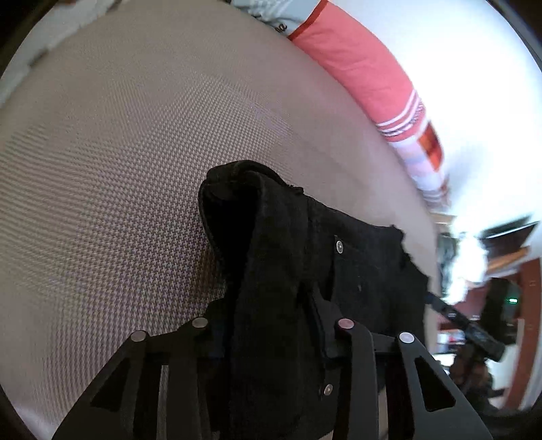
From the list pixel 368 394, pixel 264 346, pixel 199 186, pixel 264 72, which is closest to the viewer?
pixel 368 394

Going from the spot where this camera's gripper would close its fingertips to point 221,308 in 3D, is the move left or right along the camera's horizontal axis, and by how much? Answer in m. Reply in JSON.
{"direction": "left", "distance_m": 0.023}

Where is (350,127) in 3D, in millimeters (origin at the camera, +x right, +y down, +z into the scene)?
(137, -175, 312)

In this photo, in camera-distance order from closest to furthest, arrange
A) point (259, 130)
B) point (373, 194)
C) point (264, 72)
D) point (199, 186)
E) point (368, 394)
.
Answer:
point (368, 394), point (199, 186), point (259, 130), point (264, 72), point (373, 194)

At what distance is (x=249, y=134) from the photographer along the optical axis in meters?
0.16

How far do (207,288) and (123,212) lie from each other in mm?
68

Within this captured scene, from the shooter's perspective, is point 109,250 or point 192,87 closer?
point 109,250

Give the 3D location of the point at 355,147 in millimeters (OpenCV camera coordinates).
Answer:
(135, -131, 301)

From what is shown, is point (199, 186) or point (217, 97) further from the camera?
point (217, 97)

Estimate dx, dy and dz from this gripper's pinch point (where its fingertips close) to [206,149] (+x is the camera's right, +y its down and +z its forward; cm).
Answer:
(-4.7, -9.1, 0.6)

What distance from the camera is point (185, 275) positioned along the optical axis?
0.368ft

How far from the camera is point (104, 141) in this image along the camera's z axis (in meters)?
0.09

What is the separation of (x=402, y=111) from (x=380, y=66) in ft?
0.40

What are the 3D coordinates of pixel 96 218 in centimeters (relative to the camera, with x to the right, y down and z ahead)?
(-9.6, -0.6, 8.4)

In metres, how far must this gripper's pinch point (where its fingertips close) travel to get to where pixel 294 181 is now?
0.10

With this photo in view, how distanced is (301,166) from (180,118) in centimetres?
12.2

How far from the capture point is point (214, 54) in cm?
15.6

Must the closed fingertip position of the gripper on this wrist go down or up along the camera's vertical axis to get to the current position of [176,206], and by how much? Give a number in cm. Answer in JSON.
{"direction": "up", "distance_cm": 4.8}

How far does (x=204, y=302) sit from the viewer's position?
0.380 feet

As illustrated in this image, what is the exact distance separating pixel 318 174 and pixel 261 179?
12.1 centimetres

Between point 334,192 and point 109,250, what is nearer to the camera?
point 109,250

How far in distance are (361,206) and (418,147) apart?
1.245 ft

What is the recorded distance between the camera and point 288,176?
0.602ft

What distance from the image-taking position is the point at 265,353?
0.07m

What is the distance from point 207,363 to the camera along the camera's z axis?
6.3 cm

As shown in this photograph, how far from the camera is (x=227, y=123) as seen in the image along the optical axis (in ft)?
0.50

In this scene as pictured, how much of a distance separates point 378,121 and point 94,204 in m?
0.55
